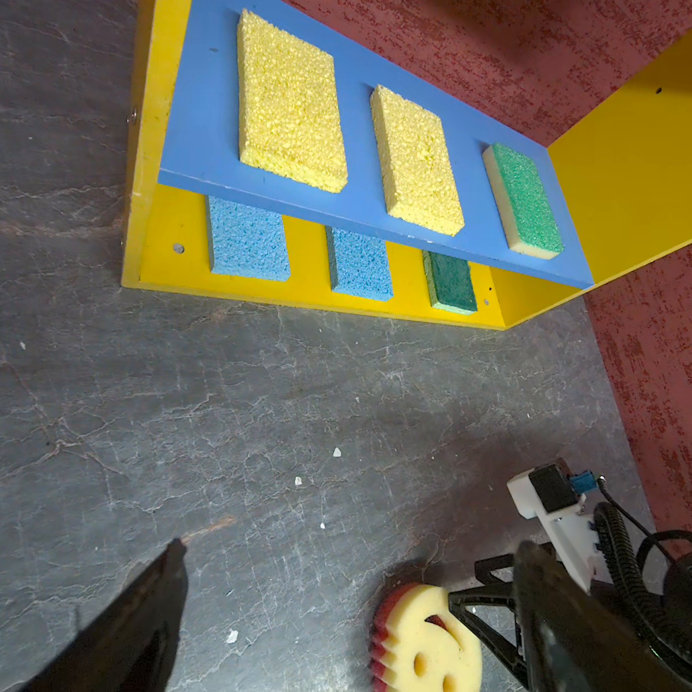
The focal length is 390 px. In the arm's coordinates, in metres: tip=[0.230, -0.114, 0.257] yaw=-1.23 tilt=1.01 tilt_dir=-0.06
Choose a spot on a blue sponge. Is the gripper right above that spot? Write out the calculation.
Blue sponge: at (248, 251)
Spot straight below the gripper: (171, 548)
Gap right in the picture ≈ 0.025 m
Gap up in the picture ≈ 0.241 m
Picture right, in the arm's axes = (cos(yaw), sin(yaw)) = (cos(-1.23), sin(-1.23)) = (0.334, -0.942)
Picture up, in the arm's axes = (-sin(yaw), cos(yaw)) = (0.942, 0.334)
Move = gap right * picture right + gap up * picture up = 0.025 * (0.334, -0.942) + 0.241 * (0.942, 0.334) = (0.235, 0.057) m
Goal = tip + move = (0.230, -0.114) + (0.235, 0.057) = (0.465, -0.057) m
Distance to move = sqrt(0.235^2 + 0.057^2) = 0.242 m
Lined up (within 0.02 m)? 0.242 >= 0.02, so no
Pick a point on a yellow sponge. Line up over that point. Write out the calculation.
Yellow sponge: at (291, 135)
Spot straight below the gripper: (171, 548)
Gap right in the picture ≈ 0.011 m
Gap up in the picture ≈ 0.239 m
Picture right, in the arm's axes = (cos(yaw), sin(yaw)) = (cos(-1.23), sin(-1.23)) = (0.334, -0.942)
Picture up, in the arm's axes = (-sin(yaw), cos(yaw)) = (0.942, 0.334)
Move = gap right * picture right + gap up * picture up = 0.011 * (0.334, -0.942) + 0.239 * (0.942, 0.334) = (0.229, 0.069) m
Goal = tip + move = (0.230, -0.114) + (0.229, 0.069) = (0.459, -0.045) m
Distance to move = sqrt(0.229^2 + 0.069^2) = 0.239 m
Lined up before moving (within 0.02 m)? 0.239 >= 0.02, so no
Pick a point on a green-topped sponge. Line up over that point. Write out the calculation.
Green-topped sponge: at (529, 224)
Spot straight below the gripper: (171, 548)
Gap right in the picture ≈ 0.272 m
Gap up in the picture ≈ 0.277 m
Picture right, in the arm's axes = (cos(yaw), sin(yaw)) = (cos(-1.23), sin(-1.23)) = (0.334, -0.942)
Picture up, in the arm's axes = (-sin(yaw), cos(yaw)) = (0.942, 0.334)
Move = gap right * picture right + gap up * picture up = 0.272 * (0.334, -0.942) + 0.277 * (0.942, 0.334) = (0.352, -0.164) m
Goal = tip + move = (0.230, -0.114) + (0.352, -0.164) = (0.582, -0.278) m
Distance to move = sqrt(0.352^2 + (-0.164)^2) = 0.388 m
Lined up before moving (within 0.02 m)? 0.388 >= 0.02, so no
